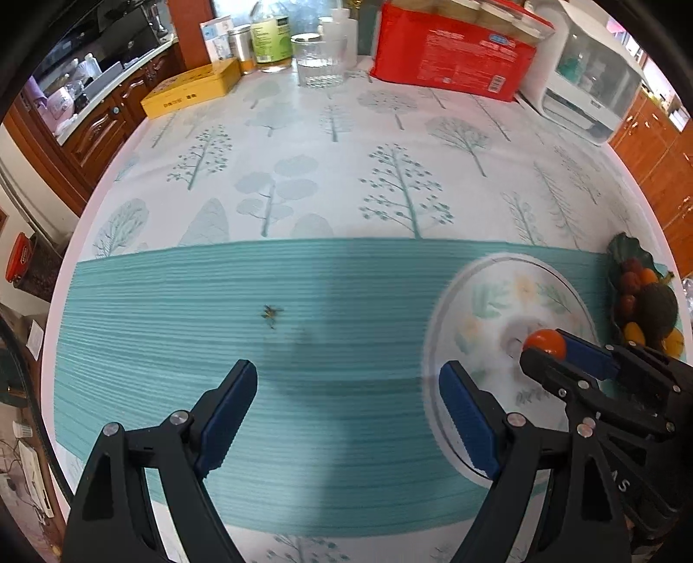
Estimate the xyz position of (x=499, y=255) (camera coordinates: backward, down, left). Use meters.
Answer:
(-0.207, -0.034, -0.137)

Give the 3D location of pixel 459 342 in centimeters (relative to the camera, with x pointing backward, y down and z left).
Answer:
(-17.9, 3.6, -8.4)

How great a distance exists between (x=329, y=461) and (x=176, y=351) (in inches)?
5.47

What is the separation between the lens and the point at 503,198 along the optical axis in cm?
23.4

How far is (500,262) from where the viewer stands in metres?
0.205

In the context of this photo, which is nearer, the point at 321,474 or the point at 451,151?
the point at 321,474

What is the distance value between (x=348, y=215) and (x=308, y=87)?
28.1 centimetres

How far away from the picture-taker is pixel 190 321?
183mm

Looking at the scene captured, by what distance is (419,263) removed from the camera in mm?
203

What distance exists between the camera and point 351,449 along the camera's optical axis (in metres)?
0.153

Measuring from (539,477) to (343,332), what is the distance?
0.693 ft

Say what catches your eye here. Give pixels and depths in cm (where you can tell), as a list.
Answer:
- white appliance (585, 82)
- dried stem scrap (272, 313): 18.7 cm
- dark avocado (656, 305)
- yellow tin (191, 89): 29.7 cm
- plate (485, 303): 19.1 cm
- teal placemat (217, 347): 17.7 cm

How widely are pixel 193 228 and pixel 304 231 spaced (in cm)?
11.0

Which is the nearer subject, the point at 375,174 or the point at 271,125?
the point at 375,174

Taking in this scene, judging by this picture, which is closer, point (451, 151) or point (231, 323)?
point (231, 323)

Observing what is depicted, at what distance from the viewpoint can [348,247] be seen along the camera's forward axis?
8.17 inches

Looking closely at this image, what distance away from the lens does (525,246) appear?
212 millimetres

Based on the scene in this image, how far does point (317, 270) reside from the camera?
0.200m
